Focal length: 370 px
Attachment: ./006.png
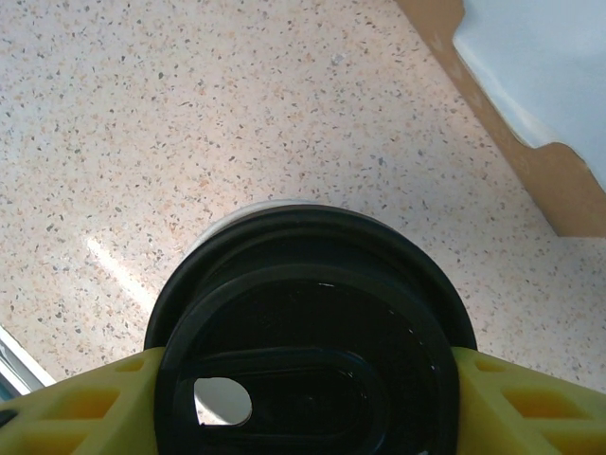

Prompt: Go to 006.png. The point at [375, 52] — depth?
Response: approximately 24.2 cm

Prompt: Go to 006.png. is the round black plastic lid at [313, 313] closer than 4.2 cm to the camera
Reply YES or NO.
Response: NO

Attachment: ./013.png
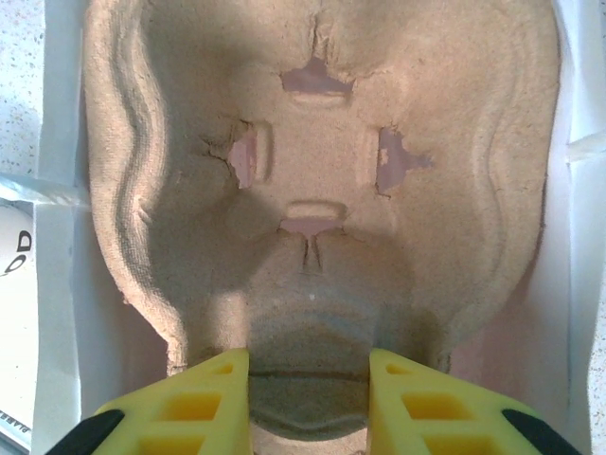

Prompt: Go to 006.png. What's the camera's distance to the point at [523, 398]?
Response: approximately 6.8 cm

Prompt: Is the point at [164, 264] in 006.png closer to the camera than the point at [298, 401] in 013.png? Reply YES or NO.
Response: NO

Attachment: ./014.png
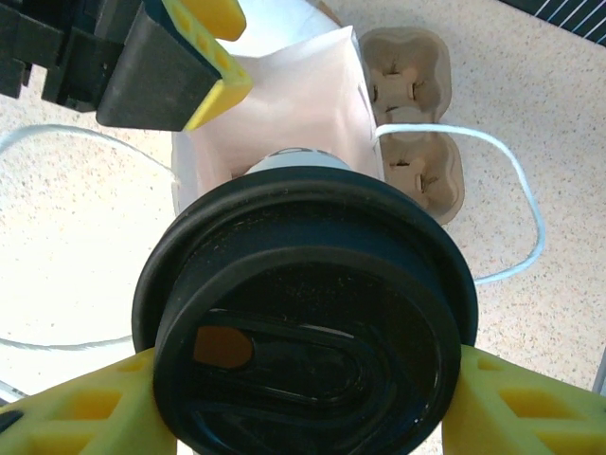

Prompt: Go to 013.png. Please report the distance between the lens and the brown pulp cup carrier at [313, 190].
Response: approximately 11.9 cm

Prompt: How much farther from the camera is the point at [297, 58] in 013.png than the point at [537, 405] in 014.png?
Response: 3.8 cm

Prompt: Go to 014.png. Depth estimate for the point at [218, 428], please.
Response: approximately 8.7 cm

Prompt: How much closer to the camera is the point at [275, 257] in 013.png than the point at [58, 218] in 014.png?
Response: 33.6 cm

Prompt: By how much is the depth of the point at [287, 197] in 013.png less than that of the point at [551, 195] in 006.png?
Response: 10.1 cm

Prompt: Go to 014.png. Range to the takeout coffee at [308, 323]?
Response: approximately 8.0 cm

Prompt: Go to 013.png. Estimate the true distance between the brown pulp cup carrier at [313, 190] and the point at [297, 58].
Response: approximately 3.9 cm

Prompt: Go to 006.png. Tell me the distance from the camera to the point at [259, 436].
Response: approximately 8.4 cm

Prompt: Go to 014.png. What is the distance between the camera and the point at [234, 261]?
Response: approximately 7.0 cm

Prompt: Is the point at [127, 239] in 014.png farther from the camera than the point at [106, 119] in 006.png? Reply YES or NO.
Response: YES

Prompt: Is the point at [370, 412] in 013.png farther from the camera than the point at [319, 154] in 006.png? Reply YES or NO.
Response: NO

